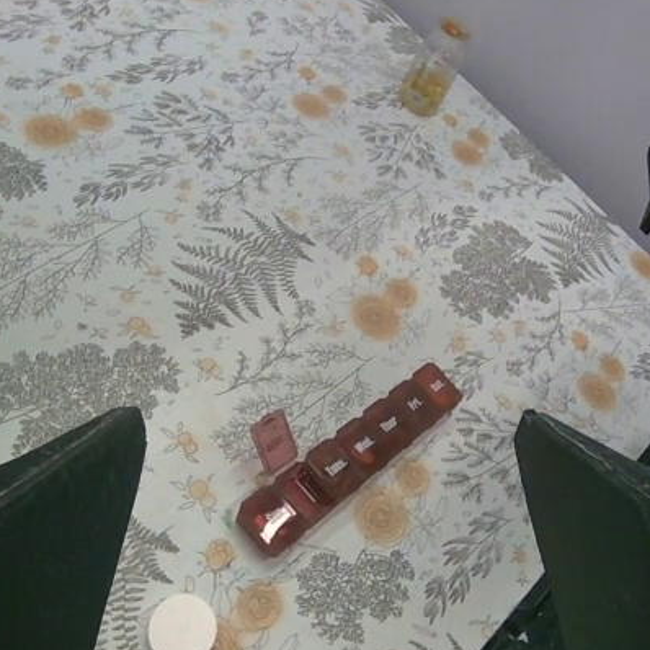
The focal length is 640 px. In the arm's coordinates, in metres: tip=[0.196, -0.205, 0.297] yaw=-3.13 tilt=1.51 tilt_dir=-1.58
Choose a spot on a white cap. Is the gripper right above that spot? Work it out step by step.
White cap: at (183, 627)
Going straight down, the gripper lands at: (166, 647)
Offset right in the picture ≈ 0.007 m
Offset up in the picture ≈ 0.010 m
Picture right, in the arm's axes = (cos(yaw), sin(yaw)) = (cos(-3.13), sin(-3.13)) = (-1.000, -0.012)
Picture up, in the arm's axes = (-sin(yaw), cos(yaw)) = (0.012, -1.000)
Move = offset right · picture right + offset up · picture up = 0.007 · (-1.000, -0.012) + 0.010 · (0.012, -1.000) = (-0.007, -0.010) m
Target = tip + move = (0.196, -0.205) + (-0.007, -0.010) = (0.189, -0.215) m
Length of the move = √((-0.007)² + (-0.010)²) = 0.012 m
Lined up (within 0.02 m)? 0.012 < 0.02, so yes
